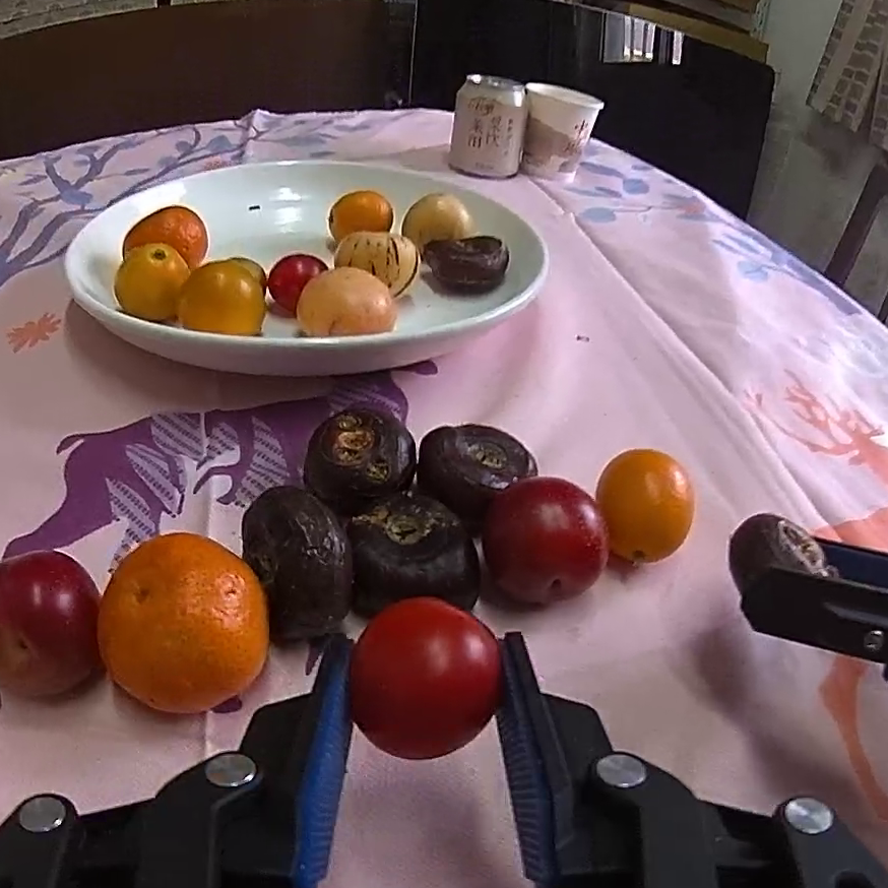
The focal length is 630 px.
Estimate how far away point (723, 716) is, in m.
0.168
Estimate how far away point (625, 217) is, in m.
0.452
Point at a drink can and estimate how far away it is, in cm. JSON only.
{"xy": [489, 128], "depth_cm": 46.7}
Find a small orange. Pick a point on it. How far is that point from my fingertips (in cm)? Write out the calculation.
Where the fingertips would meet: at (421, 662), depth ≈ 13.1 cm
Small orange: at (646, 505), depth ≈ 19.8 cm
Forward = object depth - fingertip depth = 19.8 - 13.1 = 6.7 cm
Right of the fingertips ≈ 7.4 cm
Down from the fingertips ≈ -3.3 cm
Total distance = √(forward² + right² + down²) = √(6.7² + 7.4² + (-3.3)²) = 10.5 cm
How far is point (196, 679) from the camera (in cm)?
13.5
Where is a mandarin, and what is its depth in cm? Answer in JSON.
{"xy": [184, 621], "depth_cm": 13.6}
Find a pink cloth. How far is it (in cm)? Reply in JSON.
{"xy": [635, 360], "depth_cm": 30.7}
